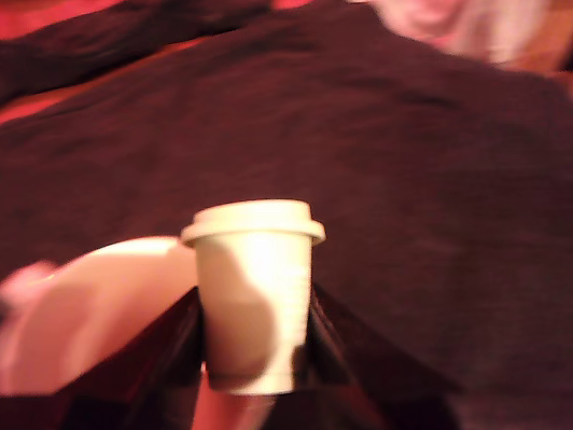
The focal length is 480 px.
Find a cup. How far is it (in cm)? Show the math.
Position in the image: (253, 245)
Opposite edges: (253, 200), (253, 393)
Size in pixels = 393 - 200 = 193 px
Real size ~ 4.0 cm
Depth = focal length * real size / size in pixels = 480 * 4.0 / 193 = 9.9 cm
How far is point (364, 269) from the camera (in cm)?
25.1
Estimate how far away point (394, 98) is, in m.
0.35
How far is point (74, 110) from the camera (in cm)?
35.1
